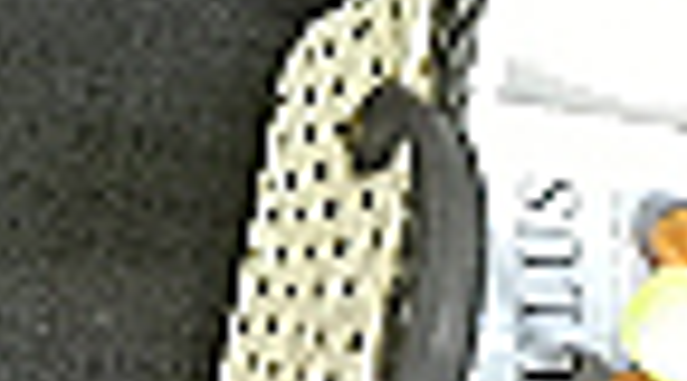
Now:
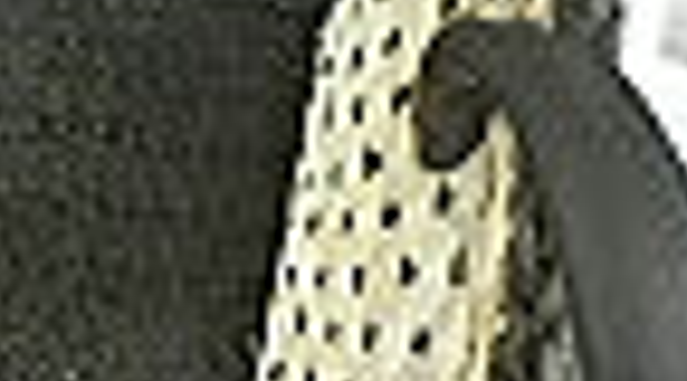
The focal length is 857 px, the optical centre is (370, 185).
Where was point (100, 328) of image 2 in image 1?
[125, 287]
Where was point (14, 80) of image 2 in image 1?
[64, 99]
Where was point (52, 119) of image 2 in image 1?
[92, 128]
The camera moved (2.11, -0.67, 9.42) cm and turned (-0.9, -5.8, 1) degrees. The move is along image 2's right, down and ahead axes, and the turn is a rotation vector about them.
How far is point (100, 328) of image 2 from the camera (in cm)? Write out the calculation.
Match in image 1: (125, 287)
Lens distortion: small
Corrected for the turn = (125, 287) rotated by (0.9, 5.8, -1) degrees = (218, 275)
Disparity in x = 218 − 100 = 118 px
Pixels from centre = 218 − 370 = -152 px
Depth = (focal length × move right − pixels from centre × move ahead) / disparity = (857 × 2.11 − (-152) × 9.42) / 118 = (1808.27 − (-1431.84)) / 118 = 3240.11 / 118 = 27.5 cm
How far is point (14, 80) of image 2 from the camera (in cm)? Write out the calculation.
Match in image 1: (64, 99)
Lens distortion: small
Corrected for the turn = (64, 99) rotated by (0.9, 5.8, -1) degrees = (157, 93)
Disparity in x = 157 − 14 = 143 px
Pixels from centre = 157 − 370 = -213 px
Depth = (focal length × move right − pixels from centre × move ahead) / disparity = (857 × 2.11 − (-213) × 9.42) / 143 = (1808.27 − (-2006.46)) / 143 = 3814.73 / 143 = 26.7 cm
